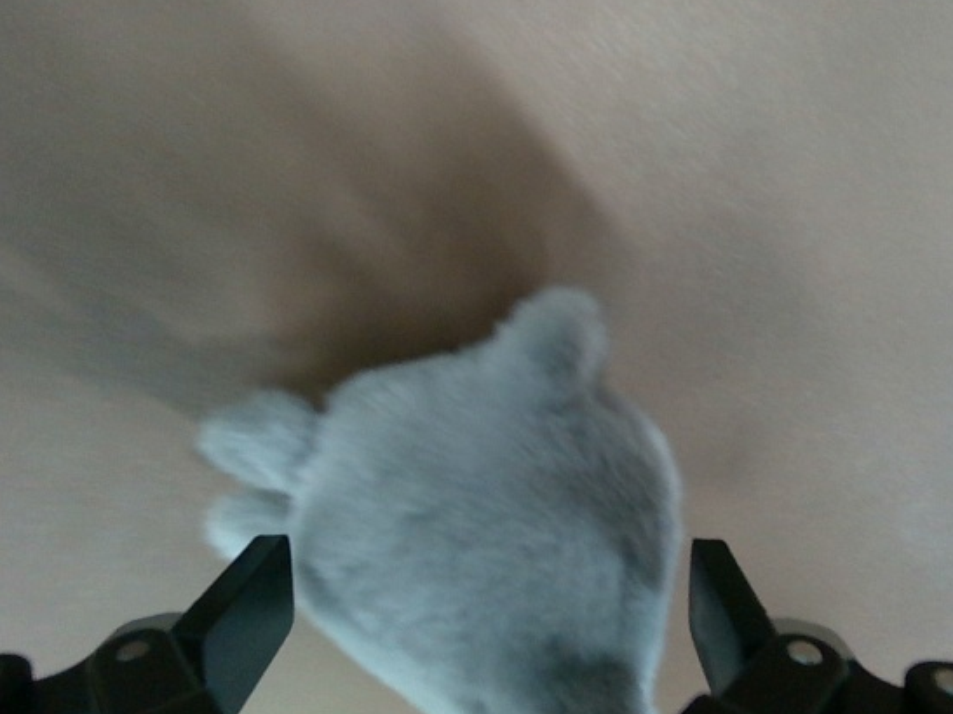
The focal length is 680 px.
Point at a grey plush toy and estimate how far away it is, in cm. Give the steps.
Pixel: (467, 532)
Edges: (307, 617), (680, 481)
Size in pixels = √((680 − 307)² + (617 − 481)²) = 397 px
Physical size ≈ 8.4 cm
Depth = focal length × physical size ÷ size in pixels = 680 × 8.4 ÷ 397 = 14.4 cm
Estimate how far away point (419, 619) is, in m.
0.132
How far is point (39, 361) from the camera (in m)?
0.150
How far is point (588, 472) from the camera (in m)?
0.135
